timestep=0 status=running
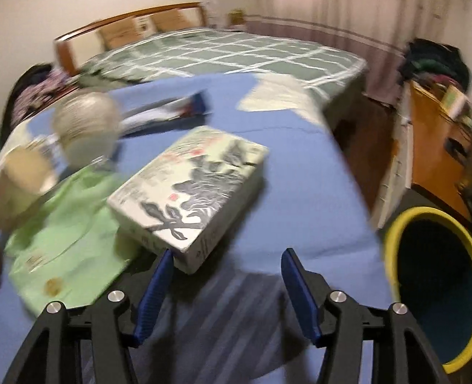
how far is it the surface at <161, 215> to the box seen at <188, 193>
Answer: About 2.4cm
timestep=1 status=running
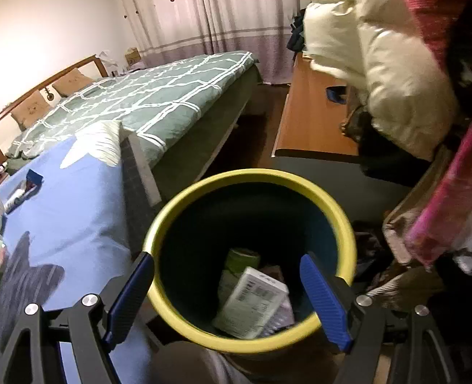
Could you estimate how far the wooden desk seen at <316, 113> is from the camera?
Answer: About 69.5cm
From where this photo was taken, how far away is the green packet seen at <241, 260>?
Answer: About 35.9cm
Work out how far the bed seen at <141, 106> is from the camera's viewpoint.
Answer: About 105.0cm
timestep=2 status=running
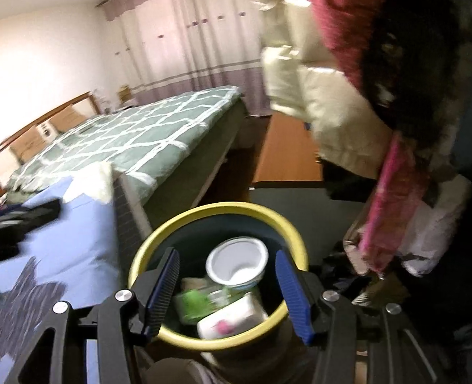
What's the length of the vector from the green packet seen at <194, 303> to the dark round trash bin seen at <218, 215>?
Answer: About 15.1cm
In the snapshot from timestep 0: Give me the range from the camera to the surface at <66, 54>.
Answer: About 134.4cm
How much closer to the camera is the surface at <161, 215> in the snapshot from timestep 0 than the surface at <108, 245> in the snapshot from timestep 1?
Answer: 7.5cm
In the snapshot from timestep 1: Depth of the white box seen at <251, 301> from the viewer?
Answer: About 31.4cm
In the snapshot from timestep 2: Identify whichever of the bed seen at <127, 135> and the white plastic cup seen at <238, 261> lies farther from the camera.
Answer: The bed
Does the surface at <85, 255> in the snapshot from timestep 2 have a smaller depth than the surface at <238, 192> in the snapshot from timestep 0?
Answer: Nope
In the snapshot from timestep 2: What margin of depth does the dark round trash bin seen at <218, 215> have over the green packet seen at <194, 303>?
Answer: About 5.1cm
